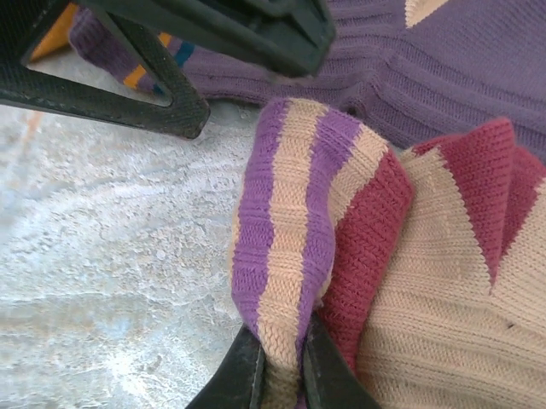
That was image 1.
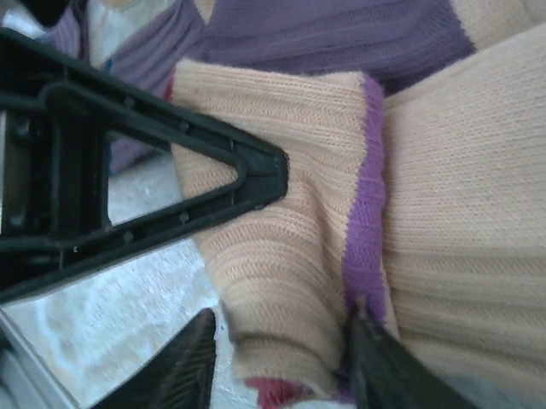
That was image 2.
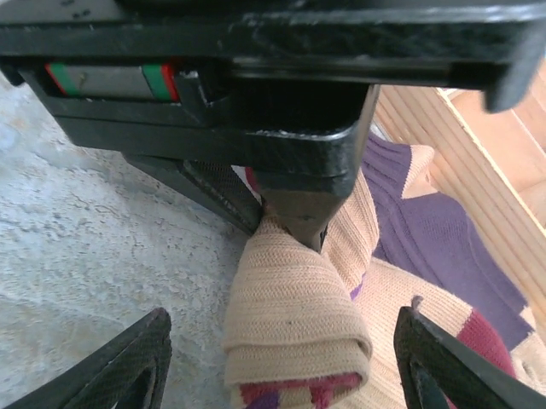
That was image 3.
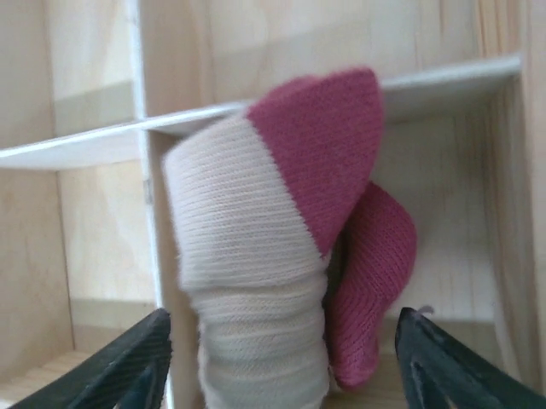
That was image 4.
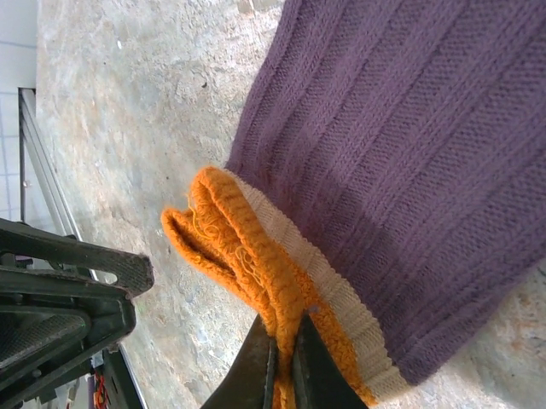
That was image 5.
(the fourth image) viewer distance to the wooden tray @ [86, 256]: 19 centimeters.
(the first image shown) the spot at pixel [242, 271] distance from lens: 9 centimeters.
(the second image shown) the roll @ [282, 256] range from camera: 9 centimeters.
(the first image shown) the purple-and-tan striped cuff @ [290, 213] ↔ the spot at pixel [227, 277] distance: 5 centimeters.
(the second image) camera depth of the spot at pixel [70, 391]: 22 centimeters.
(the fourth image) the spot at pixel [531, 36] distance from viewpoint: 7 centimeters.
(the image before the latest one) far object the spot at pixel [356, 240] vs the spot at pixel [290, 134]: The spot at pixel [356, 240].
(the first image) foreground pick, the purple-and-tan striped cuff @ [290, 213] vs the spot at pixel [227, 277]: The purple-and-tan striped cuff @ [290, 213].
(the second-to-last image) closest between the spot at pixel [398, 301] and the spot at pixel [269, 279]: The spot at pixel [269, 279].
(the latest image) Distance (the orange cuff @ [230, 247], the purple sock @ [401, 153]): 5 centimeters.
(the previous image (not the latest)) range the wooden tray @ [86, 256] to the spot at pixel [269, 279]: 15 centimeters.
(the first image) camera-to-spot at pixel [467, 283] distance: 9 centimeters.
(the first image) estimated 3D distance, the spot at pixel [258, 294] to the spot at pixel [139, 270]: 7 centimeters.
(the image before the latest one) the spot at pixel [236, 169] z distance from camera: 9 centimeters.
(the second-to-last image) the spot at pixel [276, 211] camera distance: 9 centimeters.
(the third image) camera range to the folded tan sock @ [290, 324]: 10 centimeters.
